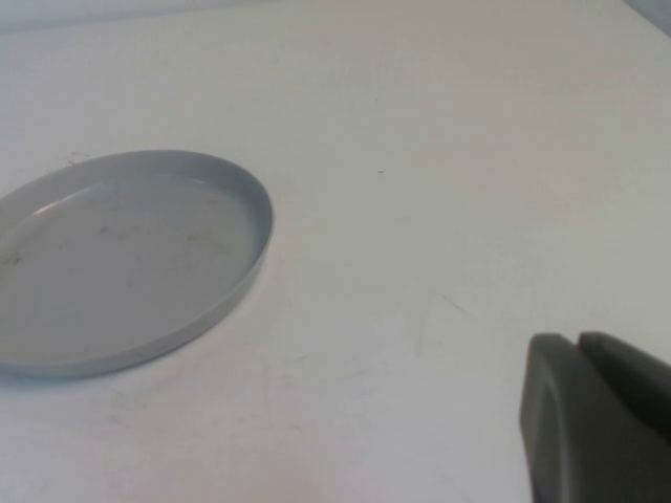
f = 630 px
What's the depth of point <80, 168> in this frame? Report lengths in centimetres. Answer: 42.4
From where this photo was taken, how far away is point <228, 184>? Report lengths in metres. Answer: 0.414
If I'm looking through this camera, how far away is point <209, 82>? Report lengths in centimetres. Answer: 55.3
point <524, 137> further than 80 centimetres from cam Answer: no
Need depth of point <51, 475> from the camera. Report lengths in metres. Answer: 0.273
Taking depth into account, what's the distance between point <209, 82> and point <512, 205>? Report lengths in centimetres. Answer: 29.5
